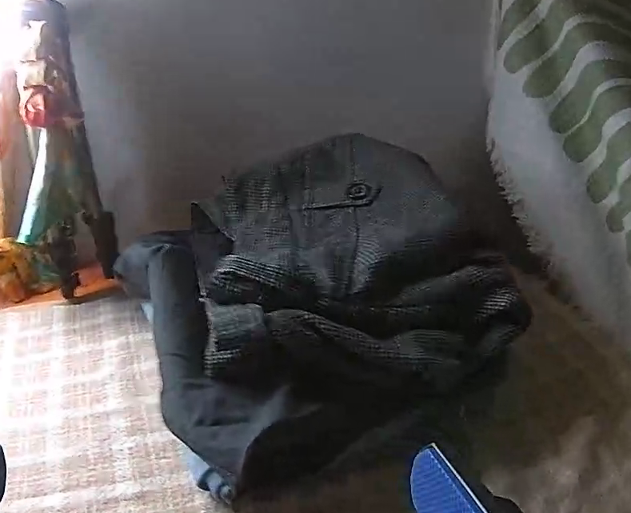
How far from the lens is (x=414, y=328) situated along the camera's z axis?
297 millimetres

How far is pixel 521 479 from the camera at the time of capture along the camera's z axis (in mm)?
288

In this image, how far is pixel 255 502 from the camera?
10.54 inches

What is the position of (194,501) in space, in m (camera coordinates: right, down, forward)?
(-0.067, 0.147, 0.264)

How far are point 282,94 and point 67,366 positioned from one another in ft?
1.177

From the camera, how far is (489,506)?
8.2 cm

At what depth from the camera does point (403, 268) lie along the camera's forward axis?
1.017 ft

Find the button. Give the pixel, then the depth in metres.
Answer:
[357, 191], 0.402 metres

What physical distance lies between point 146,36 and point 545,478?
51.7 centimetres

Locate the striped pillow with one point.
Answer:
(624, 140)

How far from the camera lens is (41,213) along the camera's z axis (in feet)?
1.234

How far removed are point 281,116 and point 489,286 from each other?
0.321m

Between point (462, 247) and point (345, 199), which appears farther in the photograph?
point (345, 199)

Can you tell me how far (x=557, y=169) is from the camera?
515 millimetres

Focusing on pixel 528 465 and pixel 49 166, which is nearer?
pixel 528 465

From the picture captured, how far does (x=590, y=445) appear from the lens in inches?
12.35

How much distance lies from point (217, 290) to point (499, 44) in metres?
0.486

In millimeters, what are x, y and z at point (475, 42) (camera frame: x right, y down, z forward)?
(224, -280, 590)

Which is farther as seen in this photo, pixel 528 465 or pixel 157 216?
pixel 157 216
